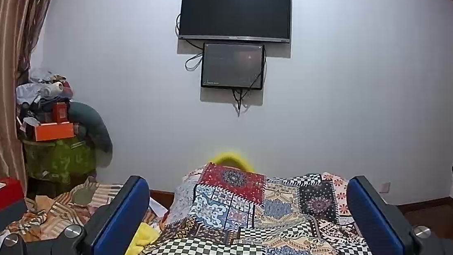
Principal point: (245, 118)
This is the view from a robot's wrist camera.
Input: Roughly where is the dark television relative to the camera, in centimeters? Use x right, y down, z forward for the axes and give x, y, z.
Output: (-7.8, -64.4, 156.2)
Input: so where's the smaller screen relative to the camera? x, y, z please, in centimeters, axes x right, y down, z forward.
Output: (-9.6, -27.1, 158.5)
